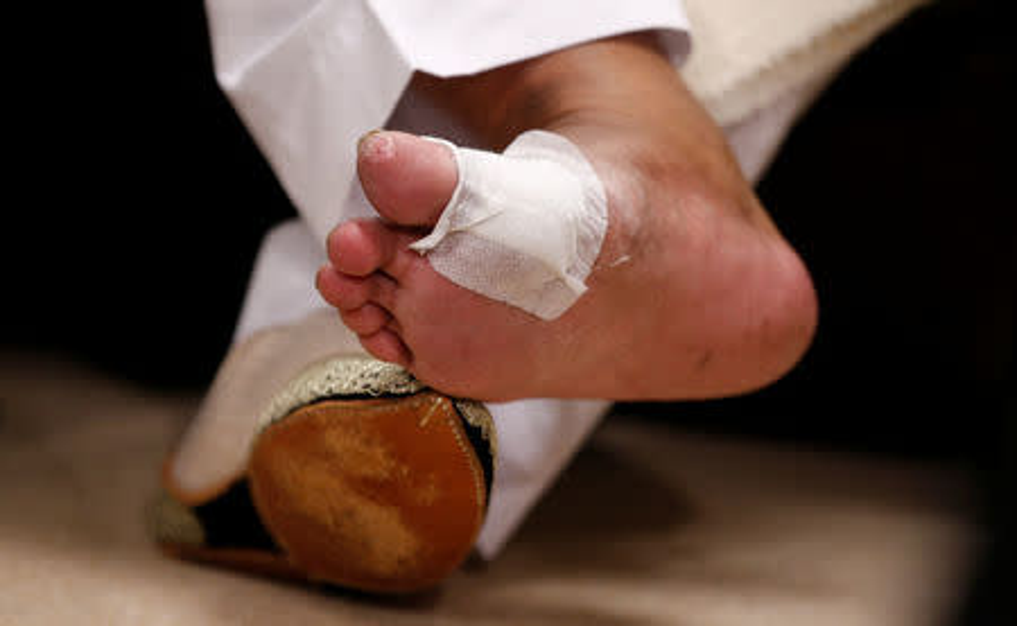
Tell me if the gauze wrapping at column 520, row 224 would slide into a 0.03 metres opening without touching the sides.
no
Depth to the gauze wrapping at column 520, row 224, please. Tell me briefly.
The camera is separated from the gauze wrapping at column 520, row 224 by 0.677 metres.
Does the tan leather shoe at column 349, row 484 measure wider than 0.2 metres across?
no
